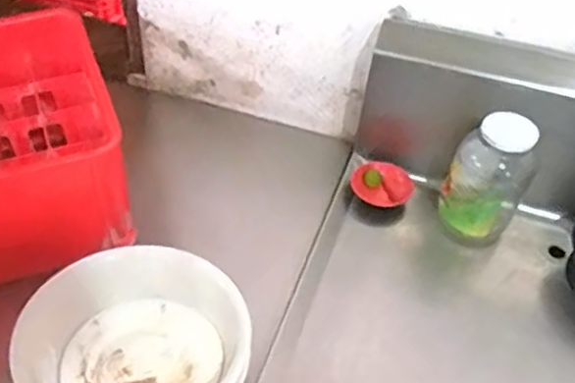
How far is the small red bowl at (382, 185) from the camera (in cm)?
94.9
